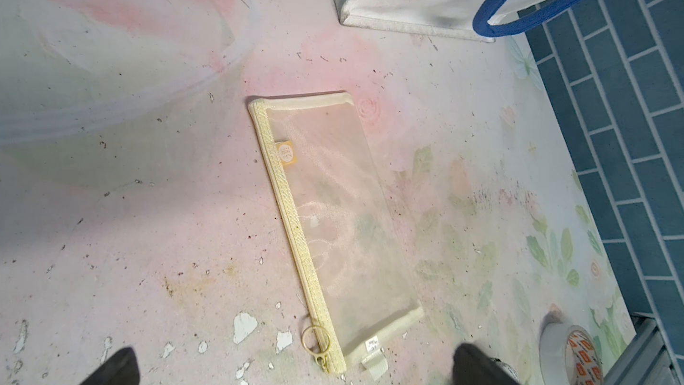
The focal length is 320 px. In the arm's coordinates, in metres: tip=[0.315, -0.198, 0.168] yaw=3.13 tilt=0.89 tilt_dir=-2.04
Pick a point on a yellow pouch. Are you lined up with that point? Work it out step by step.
Yellow pouch: at (348, 253)
Going straight down, the gripper lands at: (189, 306)
Offset right in the image: about 0.141 m
Offset up in the image: about 0.038 m
Image right, in the arm's axes = (cos(yaw), sin(yaw)) = (cos(3.13), sin(3.13)) = (-1.000, 0.012)
Image up, in the arm's axes = (-sin(yaw), cos(yaw)) = (-0.012, -1.000)
Move = offset right * image right + offset up * image up = 0.141 * (-1.000, 0.012) + 0.038 * (-0.012, -1.000) = (-0.141, -0.036) m
Target = tip + move = (0.315, -0.198) + (-0.141, -0.036) = (0.174, -0.234) m
Length of the move = sqrt((-0.141)^2 + (-0.036)^2) = 0.146 m
Lined up (within 0.02 m)? 0.146 >= 0.02, so no
